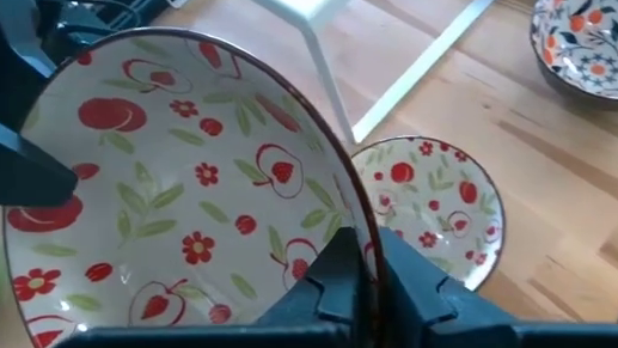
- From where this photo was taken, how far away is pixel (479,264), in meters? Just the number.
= 0.237
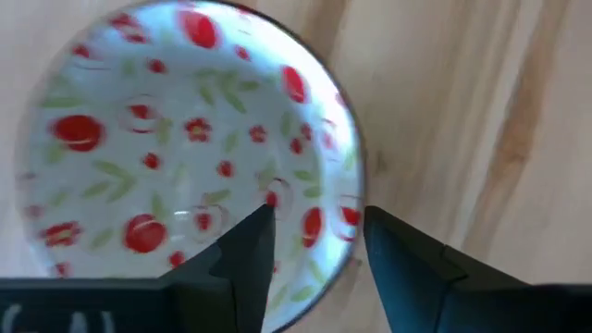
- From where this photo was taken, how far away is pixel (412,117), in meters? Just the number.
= 0.149
